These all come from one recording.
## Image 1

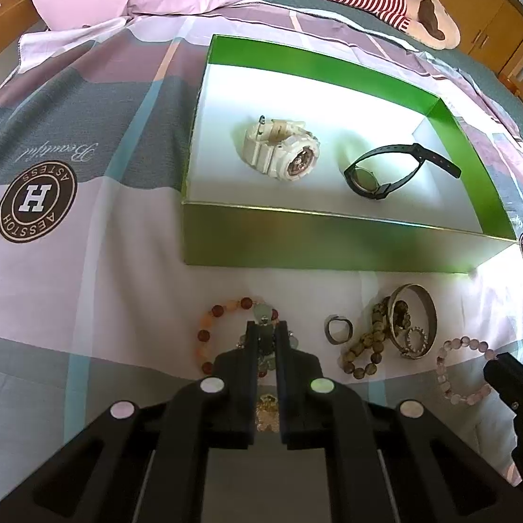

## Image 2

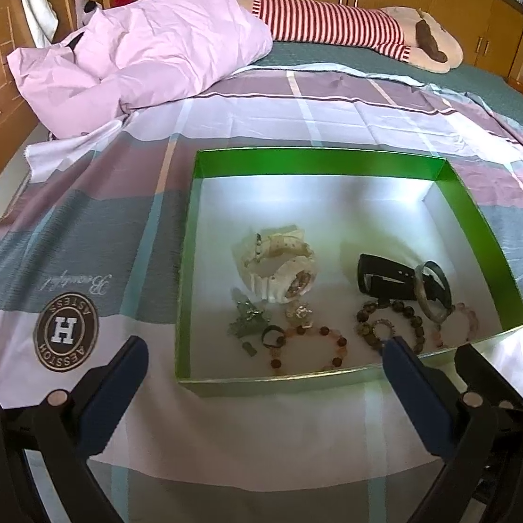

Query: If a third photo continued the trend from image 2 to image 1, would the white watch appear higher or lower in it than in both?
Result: higher
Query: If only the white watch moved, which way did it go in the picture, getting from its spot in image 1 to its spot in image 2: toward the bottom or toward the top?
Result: toward the bottom
